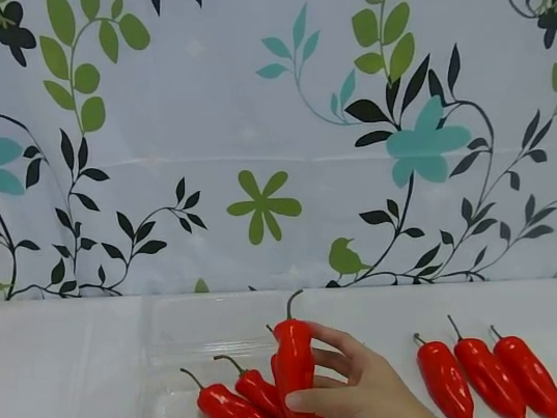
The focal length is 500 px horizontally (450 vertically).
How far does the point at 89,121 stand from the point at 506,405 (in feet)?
1.992

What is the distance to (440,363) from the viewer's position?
620 mm

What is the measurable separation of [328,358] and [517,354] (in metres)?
0.299

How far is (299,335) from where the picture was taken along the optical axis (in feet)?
1.503

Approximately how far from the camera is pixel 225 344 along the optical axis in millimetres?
693

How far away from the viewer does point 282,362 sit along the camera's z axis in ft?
1.437

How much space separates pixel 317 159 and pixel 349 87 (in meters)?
0.104

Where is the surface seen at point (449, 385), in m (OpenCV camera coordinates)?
(0.205, 0.235, 0.593)

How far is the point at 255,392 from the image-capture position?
0.547 metres

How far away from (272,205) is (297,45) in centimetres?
22.9

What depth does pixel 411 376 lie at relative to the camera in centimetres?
62.0

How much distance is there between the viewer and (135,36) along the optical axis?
54.5 centimetres

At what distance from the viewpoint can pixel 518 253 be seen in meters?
0.790

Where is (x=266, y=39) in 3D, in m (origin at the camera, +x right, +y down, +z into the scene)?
(-0.015, -0.199, 0.559)

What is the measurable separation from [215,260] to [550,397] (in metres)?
0.471

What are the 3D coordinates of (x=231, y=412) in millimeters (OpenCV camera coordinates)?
(-54, 258, 546)

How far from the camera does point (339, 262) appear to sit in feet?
2.467
